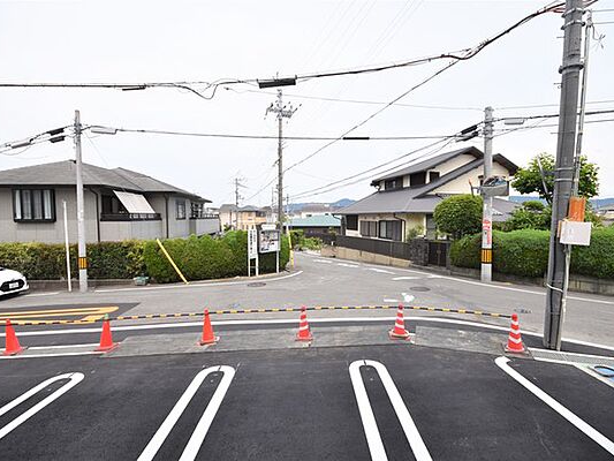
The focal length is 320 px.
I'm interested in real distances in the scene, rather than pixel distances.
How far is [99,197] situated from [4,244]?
420cm

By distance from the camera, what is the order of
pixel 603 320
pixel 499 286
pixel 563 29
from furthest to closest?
pixel 499 286 → pixel 603 320 → pixel 563 29

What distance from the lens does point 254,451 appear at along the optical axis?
11.3 feet

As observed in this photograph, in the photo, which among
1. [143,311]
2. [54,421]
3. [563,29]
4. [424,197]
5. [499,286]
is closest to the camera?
[54,421]

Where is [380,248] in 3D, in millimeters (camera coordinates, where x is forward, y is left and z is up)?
(23278, -5373, -1309)

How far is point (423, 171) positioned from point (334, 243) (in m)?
12.5

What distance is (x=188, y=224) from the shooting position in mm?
23548

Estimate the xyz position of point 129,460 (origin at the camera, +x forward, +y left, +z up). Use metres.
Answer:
(3.36, 1.81, -2.35)

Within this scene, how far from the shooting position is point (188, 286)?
13757 millimetres

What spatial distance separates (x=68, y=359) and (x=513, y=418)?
291 inches

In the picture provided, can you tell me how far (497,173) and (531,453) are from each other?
24.7 m

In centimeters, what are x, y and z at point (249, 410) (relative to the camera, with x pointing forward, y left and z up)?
(419, 74, -232)

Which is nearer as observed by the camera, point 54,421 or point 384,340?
point 54,421

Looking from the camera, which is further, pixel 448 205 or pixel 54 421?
pixel 448 205

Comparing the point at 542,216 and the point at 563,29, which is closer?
the point at 563,29

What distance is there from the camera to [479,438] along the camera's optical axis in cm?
350

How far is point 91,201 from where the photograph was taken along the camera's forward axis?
16.7 metres

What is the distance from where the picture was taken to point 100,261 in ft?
47.7

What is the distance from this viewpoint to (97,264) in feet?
47.7

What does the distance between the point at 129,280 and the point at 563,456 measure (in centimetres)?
1564

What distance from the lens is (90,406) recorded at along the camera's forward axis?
14.7 ft

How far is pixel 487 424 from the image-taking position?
3.74 meters

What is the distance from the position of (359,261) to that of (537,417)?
23.2 metres
